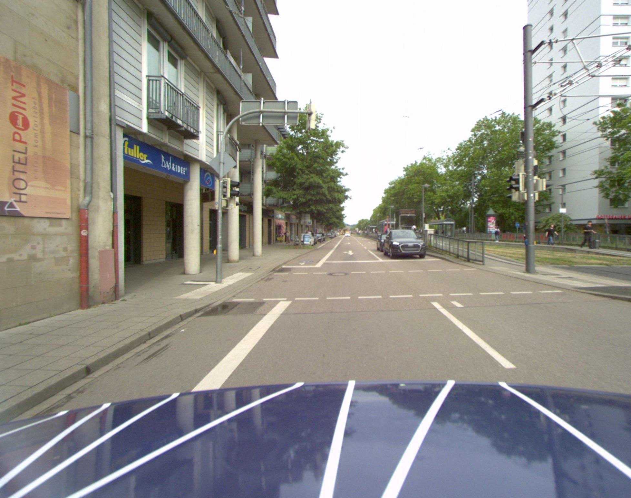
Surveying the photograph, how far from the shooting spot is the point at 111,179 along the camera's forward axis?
21.6 feet

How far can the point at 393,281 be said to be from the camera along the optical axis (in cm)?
923

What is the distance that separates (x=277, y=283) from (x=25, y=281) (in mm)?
5574

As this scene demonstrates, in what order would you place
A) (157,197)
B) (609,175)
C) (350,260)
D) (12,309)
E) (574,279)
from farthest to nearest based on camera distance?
(609,175)
(350,260)
(157,197)
(574,279)
(12,309)

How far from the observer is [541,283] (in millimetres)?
7611

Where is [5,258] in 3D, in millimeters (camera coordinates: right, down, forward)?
(-4306, 120, 4772)

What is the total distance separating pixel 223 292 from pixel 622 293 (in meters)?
9.87

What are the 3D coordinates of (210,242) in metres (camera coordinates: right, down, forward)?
(-7.03, -0.49, 21.43)

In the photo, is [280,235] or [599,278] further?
[280,235]

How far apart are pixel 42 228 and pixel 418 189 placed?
2385 inches

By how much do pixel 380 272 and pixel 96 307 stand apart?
27.6 ft

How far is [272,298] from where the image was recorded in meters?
7.49

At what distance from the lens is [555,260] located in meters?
13.2

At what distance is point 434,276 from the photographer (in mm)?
9974

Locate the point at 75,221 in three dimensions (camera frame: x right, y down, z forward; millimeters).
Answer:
(-4122, -496, 5716)

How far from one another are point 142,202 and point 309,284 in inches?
358

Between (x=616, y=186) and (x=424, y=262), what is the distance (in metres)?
35.5

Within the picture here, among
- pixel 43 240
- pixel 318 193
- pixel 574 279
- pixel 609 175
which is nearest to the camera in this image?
pixel 43 240

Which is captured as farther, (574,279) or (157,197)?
(157,197)

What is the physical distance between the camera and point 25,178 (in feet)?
16.2

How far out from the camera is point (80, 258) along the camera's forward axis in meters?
5.77

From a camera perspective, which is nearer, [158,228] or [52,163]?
[52,163]

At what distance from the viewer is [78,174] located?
578 cm
